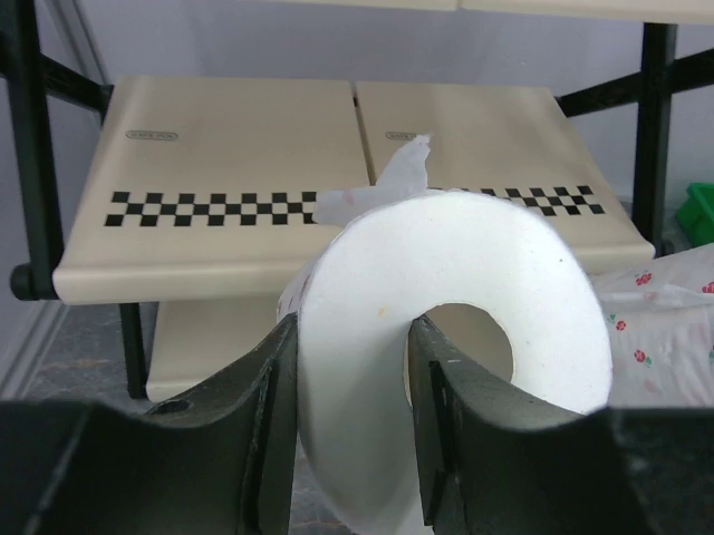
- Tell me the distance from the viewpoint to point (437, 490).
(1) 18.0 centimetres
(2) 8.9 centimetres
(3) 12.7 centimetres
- 2
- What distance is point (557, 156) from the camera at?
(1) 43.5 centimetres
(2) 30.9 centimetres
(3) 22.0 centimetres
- 1
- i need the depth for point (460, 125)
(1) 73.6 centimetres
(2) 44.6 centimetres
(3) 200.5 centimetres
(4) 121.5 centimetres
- 2
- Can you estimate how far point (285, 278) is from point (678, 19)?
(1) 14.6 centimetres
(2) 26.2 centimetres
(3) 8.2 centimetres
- 2
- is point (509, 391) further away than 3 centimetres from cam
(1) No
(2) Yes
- 2
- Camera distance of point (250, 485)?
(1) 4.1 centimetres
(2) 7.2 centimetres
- 2
